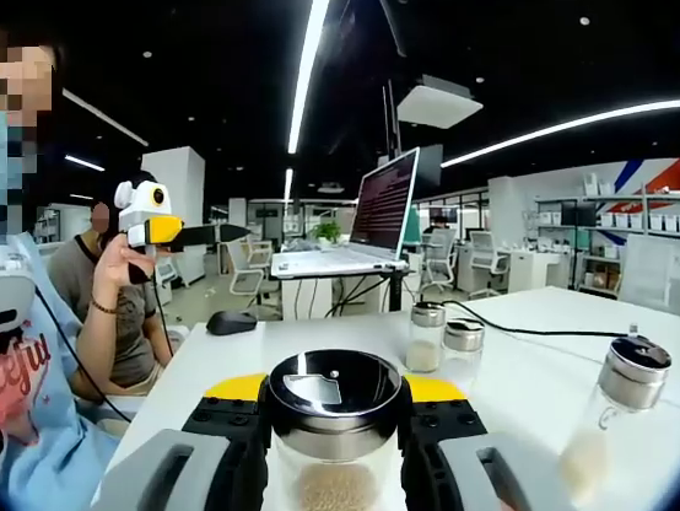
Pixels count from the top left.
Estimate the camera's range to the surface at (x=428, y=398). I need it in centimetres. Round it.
That's 8 cm.
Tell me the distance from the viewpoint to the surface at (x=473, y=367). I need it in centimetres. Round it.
The camera is 22 cm from the surface at (x=473, y=367).
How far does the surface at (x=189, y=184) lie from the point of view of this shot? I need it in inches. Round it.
Close to 149 in.
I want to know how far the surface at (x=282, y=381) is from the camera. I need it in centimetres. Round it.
Estimated at 9 cm.
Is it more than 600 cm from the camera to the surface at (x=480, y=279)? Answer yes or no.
No
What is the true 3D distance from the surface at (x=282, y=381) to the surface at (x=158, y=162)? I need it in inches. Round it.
Estimated: 193 in.
